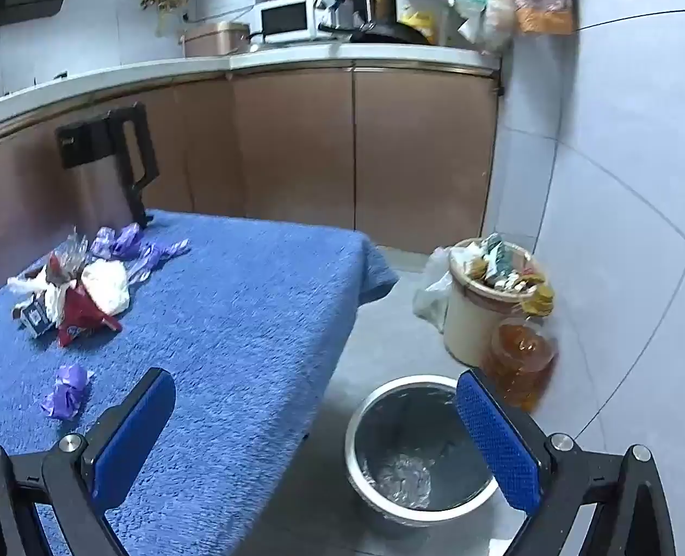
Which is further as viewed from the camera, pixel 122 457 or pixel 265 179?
pixel 265 179

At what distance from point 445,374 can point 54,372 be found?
2.825ft

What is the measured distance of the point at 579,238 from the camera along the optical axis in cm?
58.6

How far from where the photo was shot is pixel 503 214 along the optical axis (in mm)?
863

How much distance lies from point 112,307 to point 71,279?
64 millimetres

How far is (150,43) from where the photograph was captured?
3.615 feet

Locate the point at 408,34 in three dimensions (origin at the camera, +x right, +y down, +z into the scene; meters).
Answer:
(0.232, -0.792, 0.868)

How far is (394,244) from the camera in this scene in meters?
1.208

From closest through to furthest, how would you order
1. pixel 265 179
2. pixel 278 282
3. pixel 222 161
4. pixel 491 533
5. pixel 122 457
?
pixel 122 457, pixel 278 282, pixel 491 533, pixel 222 161, pixel 265 179

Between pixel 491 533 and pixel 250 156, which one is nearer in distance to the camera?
pixel 491 533

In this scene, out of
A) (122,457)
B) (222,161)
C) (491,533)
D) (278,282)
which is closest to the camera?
(122,457)

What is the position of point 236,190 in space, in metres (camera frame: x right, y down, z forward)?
(-0.401, -0.337, 1.209)

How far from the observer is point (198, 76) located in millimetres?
848

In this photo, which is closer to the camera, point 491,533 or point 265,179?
point 491,533

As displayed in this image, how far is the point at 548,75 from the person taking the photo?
60.9 cm

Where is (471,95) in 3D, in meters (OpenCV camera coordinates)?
(0.400, -0.546, 0.852)

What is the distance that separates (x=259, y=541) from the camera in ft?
1.597

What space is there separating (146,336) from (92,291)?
96mm

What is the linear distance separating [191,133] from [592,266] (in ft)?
3.625

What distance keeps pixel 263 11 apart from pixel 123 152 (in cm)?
136.5

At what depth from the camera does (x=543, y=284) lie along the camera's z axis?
2.062 feet

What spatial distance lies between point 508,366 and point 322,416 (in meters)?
0.443

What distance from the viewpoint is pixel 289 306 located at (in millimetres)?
363
